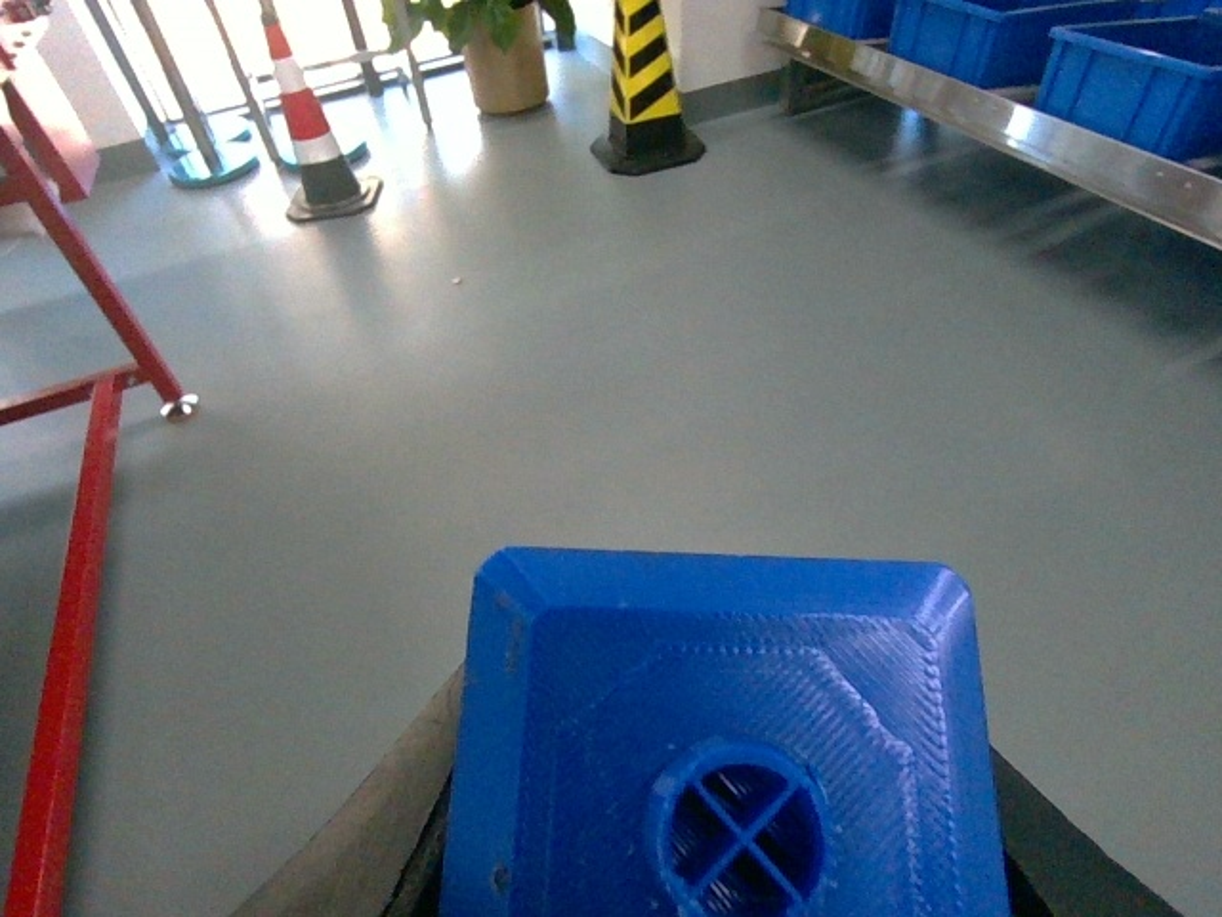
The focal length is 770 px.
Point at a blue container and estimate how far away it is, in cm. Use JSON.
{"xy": [701, 736], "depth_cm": 6.3}
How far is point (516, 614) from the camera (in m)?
0.07
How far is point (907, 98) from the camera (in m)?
2.03
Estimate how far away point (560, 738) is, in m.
0.06
